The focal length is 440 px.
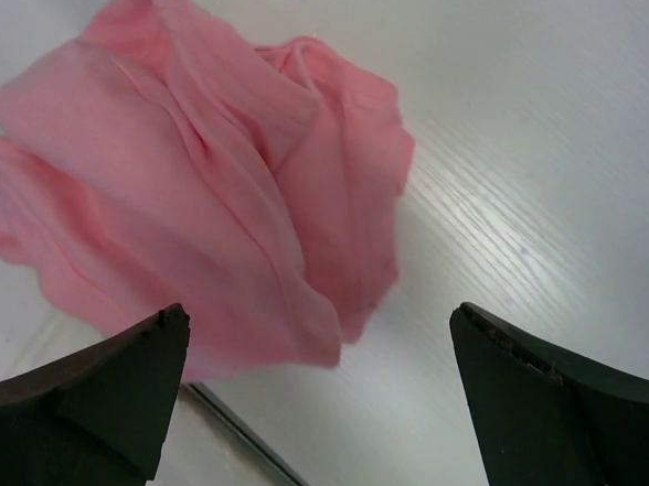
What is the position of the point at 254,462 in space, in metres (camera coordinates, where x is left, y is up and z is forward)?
(0.046, -0.144, 0.283)

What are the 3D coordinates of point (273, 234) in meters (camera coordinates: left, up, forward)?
(0.022, 0.004, 0.184)

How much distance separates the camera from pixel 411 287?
258 mm

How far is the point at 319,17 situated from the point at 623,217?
204mm

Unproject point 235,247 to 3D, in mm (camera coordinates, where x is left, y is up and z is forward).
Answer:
(37, -2, 181)

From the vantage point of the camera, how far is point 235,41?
205mm

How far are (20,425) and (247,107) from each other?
16.0cm

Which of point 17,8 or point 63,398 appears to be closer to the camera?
point 63,398

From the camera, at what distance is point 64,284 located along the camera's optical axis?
0.672 feet

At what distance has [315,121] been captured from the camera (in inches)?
8.41

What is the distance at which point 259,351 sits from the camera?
194 millimetres

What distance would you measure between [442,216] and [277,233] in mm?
110

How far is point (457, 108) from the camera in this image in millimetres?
243

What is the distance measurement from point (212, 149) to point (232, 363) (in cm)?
9.6

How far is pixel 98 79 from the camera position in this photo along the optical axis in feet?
0.613

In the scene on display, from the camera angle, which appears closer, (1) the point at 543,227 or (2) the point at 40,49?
(1) the point at 543,227

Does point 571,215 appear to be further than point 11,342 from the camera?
No

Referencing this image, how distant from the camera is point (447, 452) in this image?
0.872 feet

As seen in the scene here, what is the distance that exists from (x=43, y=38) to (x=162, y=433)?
26.8 cm

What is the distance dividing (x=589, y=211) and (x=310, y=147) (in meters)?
0.159

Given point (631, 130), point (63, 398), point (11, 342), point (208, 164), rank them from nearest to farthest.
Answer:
point (63, 398), point (208, 164), point (631, 130), point (11, 342)

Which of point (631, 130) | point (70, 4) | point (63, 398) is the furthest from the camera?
point (70, 4)

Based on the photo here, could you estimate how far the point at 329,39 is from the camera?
0.249 meters
